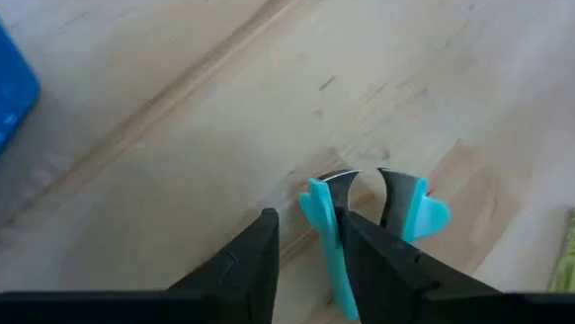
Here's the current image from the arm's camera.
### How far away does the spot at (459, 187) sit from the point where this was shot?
around 141 mm

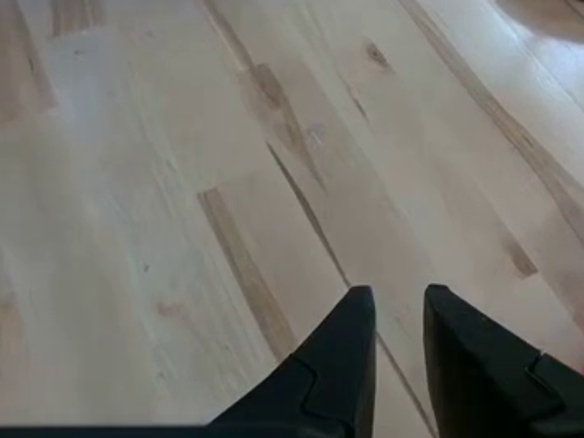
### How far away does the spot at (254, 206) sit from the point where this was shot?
around 266 mm

